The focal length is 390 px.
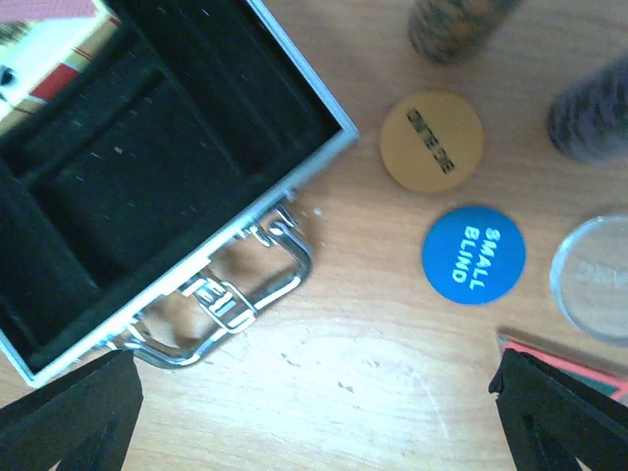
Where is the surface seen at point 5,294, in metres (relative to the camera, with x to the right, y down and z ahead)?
(-0.167, 0.032, 0.205)

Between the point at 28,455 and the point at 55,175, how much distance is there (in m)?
0.18

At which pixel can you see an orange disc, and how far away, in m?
[432,140], 0.188 m

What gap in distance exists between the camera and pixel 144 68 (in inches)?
7.45

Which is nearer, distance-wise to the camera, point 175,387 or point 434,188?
point 434,188

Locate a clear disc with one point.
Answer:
[594, 278]

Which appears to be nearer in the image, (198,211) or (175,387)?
(198,211)

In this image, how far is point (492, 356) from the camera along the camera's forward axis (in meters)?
0.20

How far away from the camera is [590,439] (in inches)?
2.47

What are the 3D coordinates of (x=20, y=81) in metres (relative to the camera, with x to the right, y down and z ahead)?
(-0.144, -0.075, 0.187)

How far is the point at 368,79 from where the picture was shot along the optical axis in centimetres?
19.2

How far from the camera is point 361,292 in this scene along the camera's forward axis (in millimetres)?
201

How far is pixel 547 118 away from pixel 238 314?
179 millimetres

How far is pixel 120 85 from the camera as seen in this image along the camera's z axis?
0.634 ft

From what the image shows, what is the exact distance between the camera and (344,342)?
8.04 inches

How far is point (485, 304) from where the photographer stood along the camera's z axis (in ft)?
0.64

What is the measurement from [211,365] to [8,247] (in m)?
0.13

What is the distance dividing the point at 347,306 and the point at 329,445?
0.08 metres
